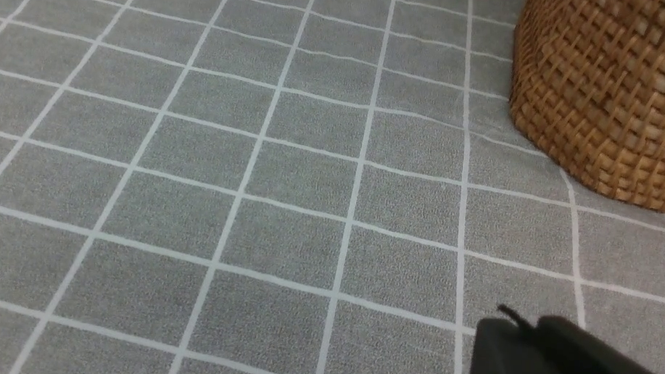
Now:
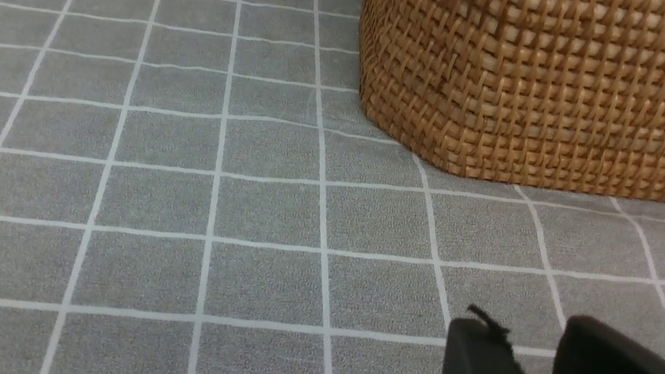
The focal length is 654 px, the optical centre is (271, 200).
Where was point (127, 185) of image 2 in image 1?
[276, 161]
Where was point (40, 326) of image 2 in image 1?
[191, 277]
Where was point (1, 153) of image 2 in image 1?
[166, 116]
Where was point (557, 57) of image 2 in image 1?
out of view
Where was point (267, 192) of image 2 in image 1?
[408, 186]
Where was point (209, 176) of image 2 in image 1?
[353, 163]
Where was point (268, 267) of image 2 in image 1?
[405, 257]
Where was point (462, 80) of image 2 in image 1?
[629, 98]
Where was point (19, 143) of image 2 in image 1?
[183, 109]
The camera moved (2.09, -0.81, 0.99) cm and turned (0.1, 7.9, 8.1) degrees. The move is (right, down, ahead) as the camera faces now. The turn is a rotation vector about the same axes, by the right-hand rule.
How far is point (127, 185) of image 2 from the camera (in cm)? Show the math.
Same point in image 1: (276, 161)
Lens distortion: small
Corrected for the turn = (276, 161) rotated by (-0.1, -7.9, -8.1) degrees = (180, 168)
Parallax in x = 180 - 127 = 53 px
Pixels from centre = 180 - 271 = -91 px
Depth = (focal length × move right - pixels from centre × move ahead) / parallax = (654 × 2.09 - (-91) × 0.99) / 53 = (1366.86 - (-90.09)) / 53 = 1456.95 / 53 = 27.5 cm
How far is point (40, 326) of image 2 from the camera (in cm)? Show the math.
Same point in image 1: (191, 277)
Lens distortion: small
Corrected for the turn = (191, 277) rotated by (-0.1, -7.9, -8.1) degrees = (110, 297)
Parallax in x = 110 - 40 = 70 px
Pixels from centre = 110 - 271 = -161 px
Depth = (focal length × move right - pixels from centre × move ahead) / parallax = (654 × 2.09 - (-161) × 0.99) / 70 = (1366.86 - (-159.39)) / 70 = 1526.25 / 70 = 21.8 cm
